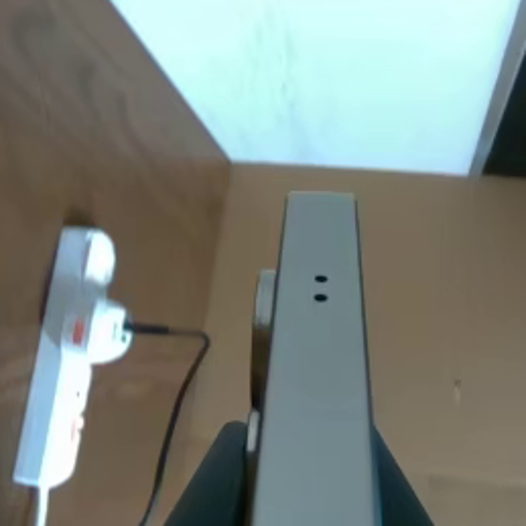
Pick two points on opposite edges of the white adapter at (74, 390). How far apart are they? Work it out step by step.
Actual span ≈ 20.9 cm
Opposite edges: (57, 485), (104, 233)
Span in pixels = sqrt((104 - 57)^2 + (485 - 233)^2) = 256 px
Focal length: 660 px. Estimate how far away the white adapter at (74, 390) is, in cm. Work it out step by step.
Distance from the camera = focal length * actual span / span in pixels = 660 * 20.9 / 256 = 53.9 cm
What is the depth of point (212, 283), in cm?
97.7
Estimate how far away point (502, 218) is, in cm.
91.0
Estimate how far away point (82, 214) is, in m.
0.588
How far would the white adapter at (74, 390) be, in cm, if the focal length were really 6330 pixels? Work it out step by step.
Distance from the camera = focal length * actual span / span in pixels = 6330 * 20.9 / 256 = 516.8 cm
